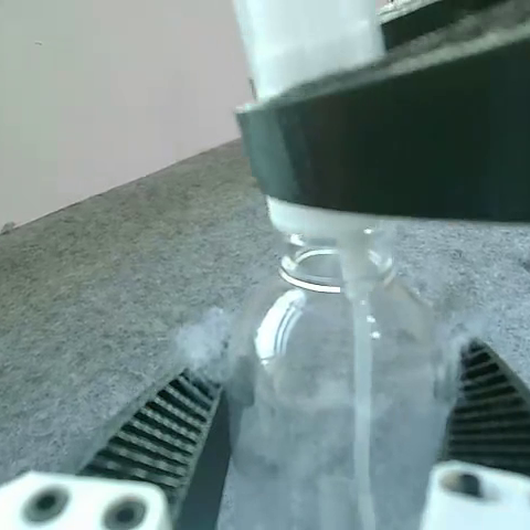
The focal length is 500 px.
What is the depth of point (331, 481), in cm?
11.1
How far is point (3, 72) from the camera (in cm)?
42.1
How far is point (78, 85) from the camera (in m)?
0.472
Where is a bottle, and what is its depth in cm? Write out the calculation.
Pixel: (315, 347)
Edge pixels: (230, 379), (455, 379)
Size in pixels = 455 - 230 = 225 px
Physical size ≈ 4.8 cm
Distance = focal length × physical size / size in pixels = 500 × 4.8 / 225 = 10.7 cm
